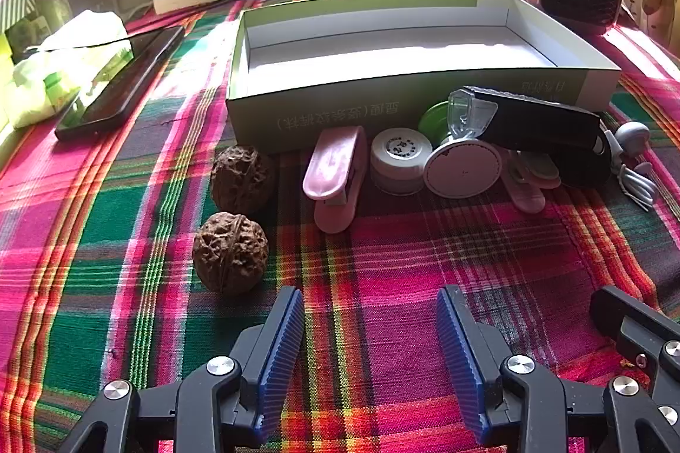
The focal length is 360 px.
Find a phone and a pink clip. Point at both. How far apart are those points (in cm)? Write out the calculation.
Phone: pixel (100, 107), depth ≈ 23.7 cm
Pink clip: pixel (336, 171), depth ≈ 14.1 cm
Difference in the image plane ≈ 22.5 cm
Depth difference = 23.7 - 14.1 = 9.6 cm
Straight-line distance = √(difference in the image plane² + depth difference²) = √(22.5² + 9.6²) = 24.5 cm
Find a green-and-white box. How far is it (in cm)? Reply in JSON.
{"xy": [372, 62], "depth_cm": 24.6}
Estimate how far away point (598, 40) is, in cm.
32.1
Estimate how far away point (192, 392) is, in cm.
6.4
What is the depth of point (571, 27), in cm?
31.7
